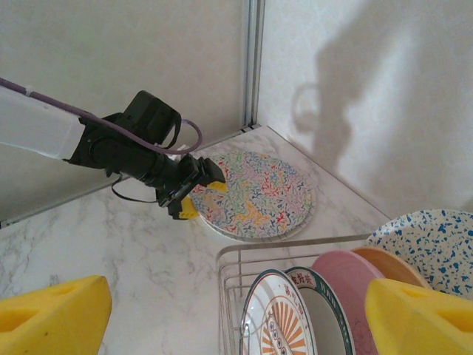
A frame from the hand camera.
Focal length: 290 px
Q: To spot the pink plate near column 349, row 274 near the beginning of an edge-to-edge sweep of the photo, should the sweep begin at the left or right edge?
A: right
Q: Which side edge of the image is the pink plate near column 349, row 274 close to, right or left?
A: right
